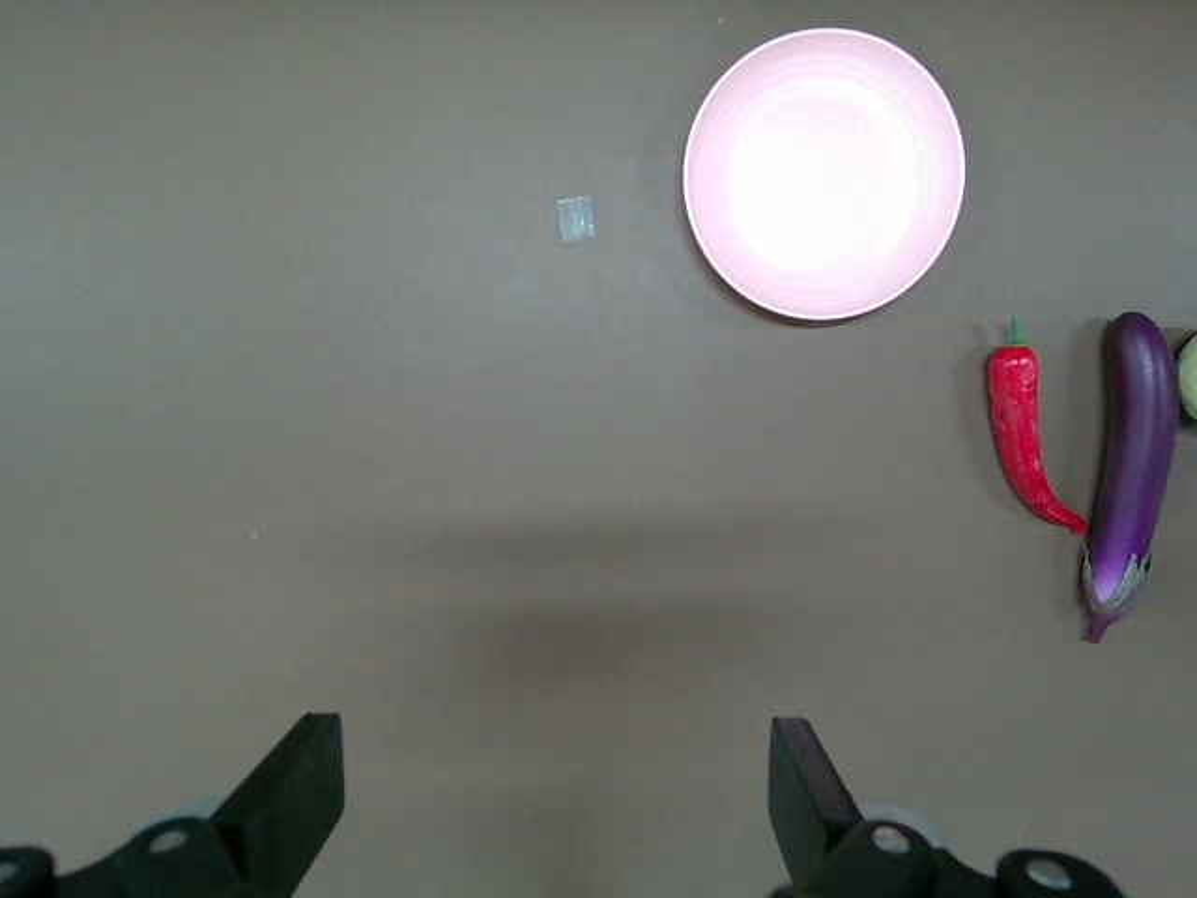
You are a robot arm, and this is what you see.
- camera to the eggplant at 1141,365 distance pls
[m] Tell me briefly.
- The range from the camera to the eggplant at 1141,365 is 0.510 m.
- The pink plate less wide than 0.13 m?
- No
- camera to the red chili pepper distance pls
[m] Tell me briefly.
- Along the camera's viewing axis, the red chili pepper is 0.514 m out.
